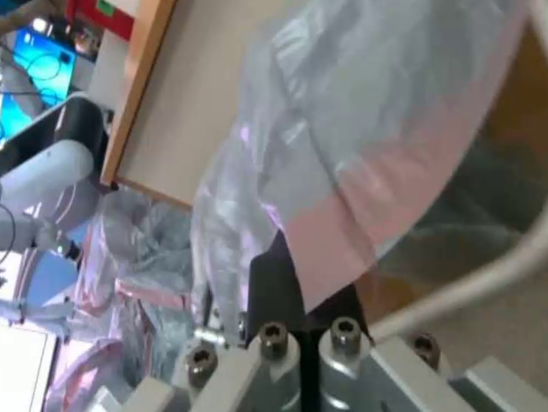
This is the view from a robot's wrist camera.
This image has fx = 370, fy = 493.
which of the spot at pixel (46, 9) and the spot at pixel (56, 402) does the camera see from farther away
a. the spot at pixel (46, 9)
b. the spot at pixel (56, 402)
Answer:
a. the spot at pixel (46, 9)
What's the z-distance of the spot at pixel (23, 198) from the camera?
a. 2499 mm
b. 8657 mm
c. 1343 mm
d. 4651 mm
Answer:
c. 1343 mm
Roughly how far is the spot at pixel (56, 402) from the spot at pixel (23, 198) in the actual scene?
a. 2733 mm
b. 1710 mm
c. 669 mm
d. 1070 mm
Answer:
c. 669 mm
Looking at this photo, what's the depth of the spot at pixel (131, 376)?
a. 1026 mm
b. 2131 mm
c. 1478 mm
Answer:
a. 1026 mm
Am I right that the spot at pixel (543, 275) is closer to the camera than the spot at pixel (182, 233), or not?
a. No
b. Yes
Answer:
b. Yes
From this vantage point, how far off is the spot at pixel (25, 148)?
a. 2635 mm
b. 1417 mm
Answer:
b. 1417 mm
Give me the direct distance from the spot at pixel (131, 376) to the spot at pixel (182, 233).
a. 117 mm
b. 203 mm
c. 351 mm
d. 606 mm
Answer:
c. 351 mm
